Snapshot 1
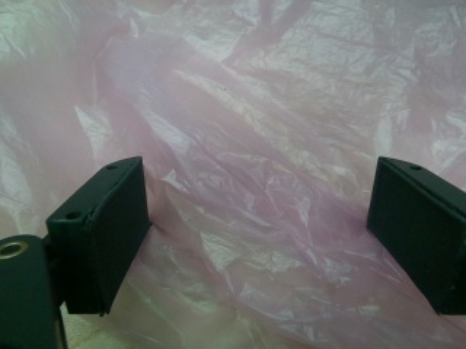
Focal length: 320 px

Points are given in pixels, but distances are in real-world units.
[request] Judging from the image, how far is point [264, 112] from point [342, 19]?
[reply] 0.070 m
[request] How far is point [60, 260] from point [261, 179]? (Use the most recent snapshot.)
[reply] 0.072 m
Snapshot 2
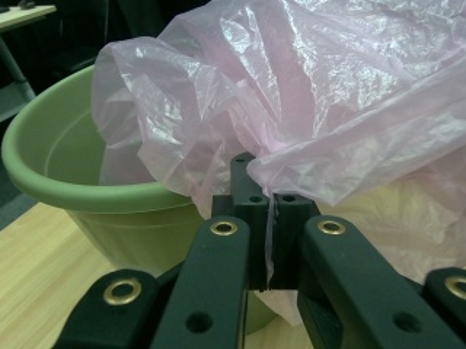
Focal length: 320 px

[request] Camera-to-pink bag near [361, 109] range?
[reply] 0.101 m
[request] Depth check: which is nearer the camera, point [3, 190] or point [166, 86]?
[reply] point [166, 86]
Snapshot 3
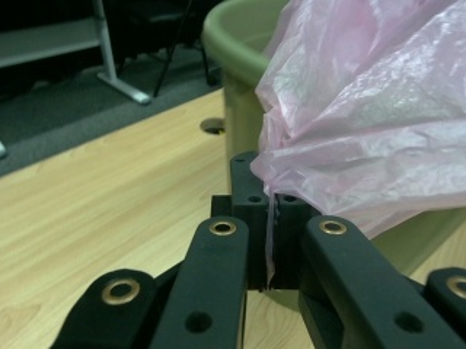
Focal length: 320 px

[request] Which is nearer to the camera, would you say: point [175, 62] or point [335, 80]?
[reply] point [335, 80]
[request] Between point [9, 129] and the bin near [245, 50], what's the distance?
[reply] 1.801 m
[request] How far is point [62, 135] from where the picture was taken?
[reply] 1.545 m
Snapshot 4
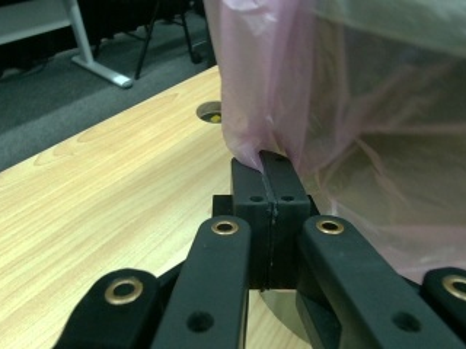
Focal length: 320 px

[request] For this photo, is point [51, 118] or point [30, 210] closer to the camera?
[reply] point [30, 210]
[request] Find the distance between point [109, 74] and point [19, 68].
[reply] 0.529 m
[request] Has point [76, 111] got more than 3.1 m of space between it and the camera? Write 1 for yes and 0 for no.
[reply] 0
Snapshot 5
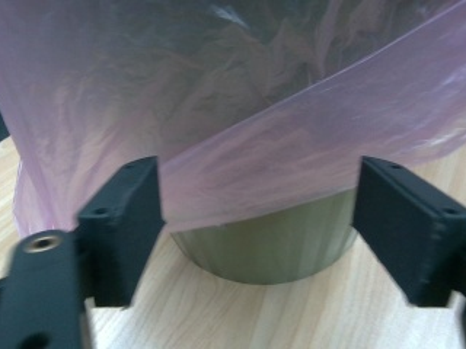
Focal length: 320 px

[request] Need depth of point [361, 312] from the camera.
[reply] 0.193 m
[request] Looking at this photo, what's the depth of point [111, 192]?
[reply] 0.081 m
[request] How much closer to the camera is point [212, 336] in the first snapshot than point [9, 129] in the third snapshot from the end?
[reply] 1.465 m
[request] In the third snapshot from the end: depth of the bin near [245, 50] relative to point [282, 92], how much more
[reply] 0.026 m
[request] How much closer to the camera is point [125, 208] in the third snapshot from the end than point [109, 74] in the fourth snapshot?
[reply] 1.404 m
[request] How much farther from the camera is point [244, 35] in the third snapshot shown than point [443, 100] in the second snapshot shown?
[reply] 0.151 m
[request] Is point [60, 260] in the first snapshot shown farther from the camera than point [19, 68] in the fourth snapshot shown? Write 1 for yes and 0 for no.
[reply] 0
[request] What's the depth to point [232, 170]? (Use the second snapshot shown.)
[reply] 0.100 m
